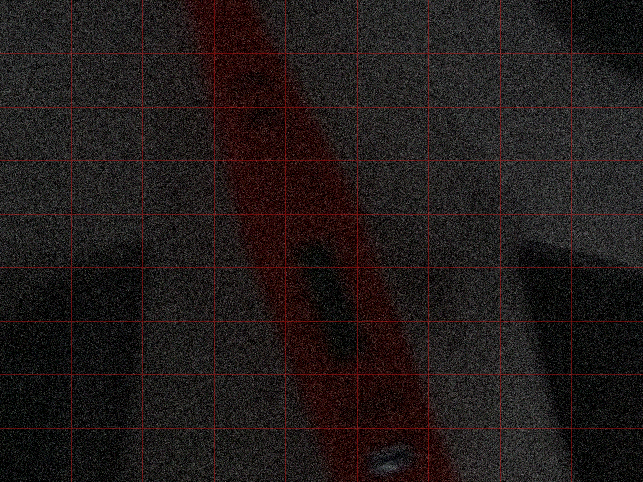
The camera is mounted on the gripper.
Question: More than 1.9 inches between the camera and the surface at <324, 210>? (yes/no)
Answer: Yes

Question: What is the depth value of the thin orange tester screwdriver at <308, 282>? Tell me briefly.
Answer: About 3.7 inches.

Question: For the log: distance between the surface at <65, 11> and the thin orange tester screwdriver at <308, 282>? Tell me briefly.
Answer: Roughly 2.0 inches.

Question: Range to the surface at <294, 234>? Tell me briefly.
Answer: Somewhere near 3.7 inches.

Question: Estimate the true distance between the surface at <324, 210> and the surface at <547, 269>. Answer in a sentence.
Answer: It comes to 1.3 inches.

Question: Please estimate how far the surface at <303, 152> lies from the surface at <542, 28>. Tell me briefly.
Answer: Best guess: 1.7 inches.

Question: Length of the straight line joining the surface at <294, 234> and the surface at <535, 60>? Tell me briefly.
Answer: approx 1.9 inches

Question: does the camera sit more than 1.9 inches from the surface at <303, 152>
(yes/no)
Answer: Yes

